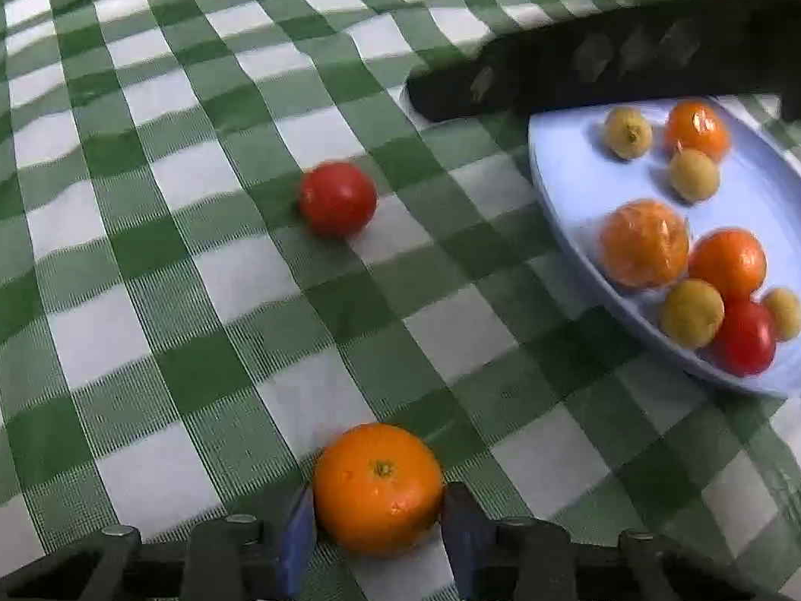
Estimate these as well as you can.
Operator: Picture-wise, does getting the tomato near (x=337, y=197) to the orange near (x=379, y=488) require moving it down or up?
Robot: down
Operator: Against the tomato near (x=337, y=197) as a reference, what is the depth of the orange near (x=379, y=488) relative to the camera? Answer farther or closer.
Robot: closer
Operator: Hey, quick question: would the tomato near (x=337, y=197) be too wide for the gripper if the fingers open to 2 centimeters?
Robot: Yes
